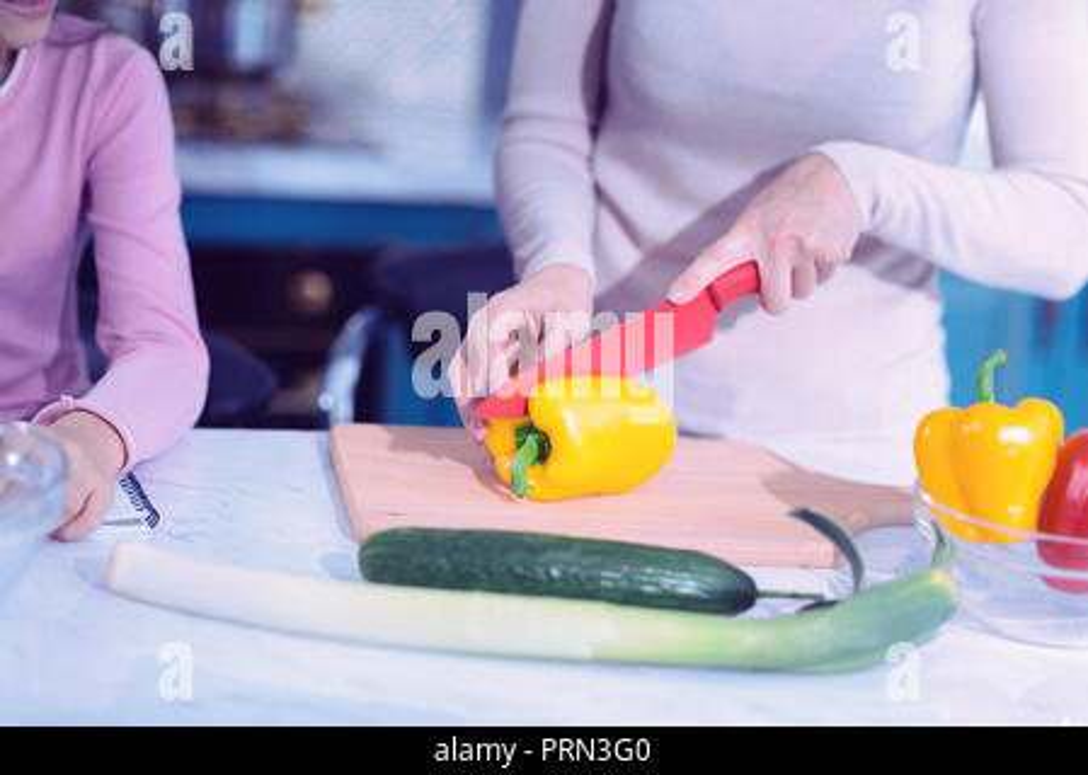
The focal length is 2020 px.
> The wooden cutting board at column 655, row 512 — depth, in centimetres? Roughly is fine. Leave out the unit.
156
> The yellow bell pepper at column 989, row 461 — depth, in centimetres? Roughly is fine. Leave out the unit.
144
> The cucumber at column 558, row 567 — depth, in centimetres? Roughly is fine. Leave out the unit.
133
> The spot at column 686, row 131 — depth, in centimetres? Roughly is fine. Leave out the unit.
188
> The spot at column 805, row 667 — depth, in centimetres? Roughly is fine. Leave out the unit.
129
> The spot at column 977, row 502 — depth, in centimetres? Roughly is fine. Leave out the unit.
145
